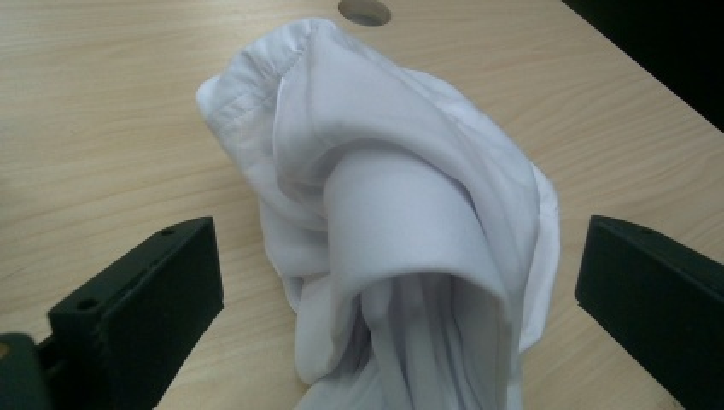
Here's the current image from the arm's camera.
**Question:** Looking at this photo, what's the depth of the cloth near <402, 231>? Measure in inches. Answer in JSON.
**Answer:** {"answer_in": 2.8}

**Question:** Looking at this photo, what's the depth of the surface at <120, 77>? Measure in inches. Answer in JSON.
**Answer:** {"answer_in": 9.5}

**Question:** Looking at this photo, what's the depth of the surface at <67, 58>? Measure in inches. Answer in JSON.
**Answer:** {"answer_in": 9.6}

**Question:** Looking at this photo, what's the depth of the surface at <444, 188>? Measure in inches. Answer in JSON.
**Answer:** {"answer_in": 3.2}

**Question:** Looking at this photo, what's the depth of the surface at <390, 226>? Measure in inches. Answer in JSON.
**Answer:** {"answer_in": 2.9}

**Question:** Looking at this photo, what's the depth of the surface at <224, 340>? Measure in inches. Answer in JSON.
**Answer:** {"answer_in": 6.5}

